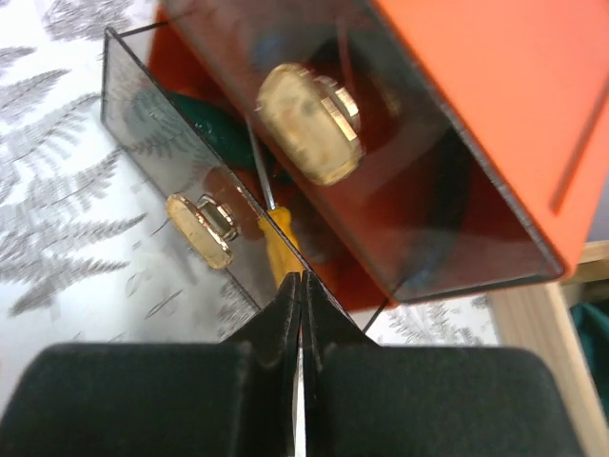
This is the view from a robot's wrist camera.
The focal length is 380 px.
How far from the camera would you say the yellow screwdriver handle at pixel (279, 243) is? 0.156 meters.
What is the Euclidean distance between the spot at pixel (163, 57) and the yellow screwdriver handle at pixel (279, 243)? 0.108 meters.
Who's farther from the camera here, the spot at pixel (429, 238) or the spot at pixel (195, 75)? The spot at pixel (195, 75).
which one is more distant the spot at pixel (21, 441) or the spot at pixel (163, 57) The spot at pixel (163, 57).
Tell me which of the spot at pixel (458, 60) and the spot at pixel (587, 113) is more distant from the lens. The spot at pixel (587, 113).
Depth of the spot at pixel (327, 92) from the viewer? 0.111 meters.
Find the real distance, not the image one, between the spot at pixel (429, 238) and the spot at pixel (458, 60). 0.057 meters.
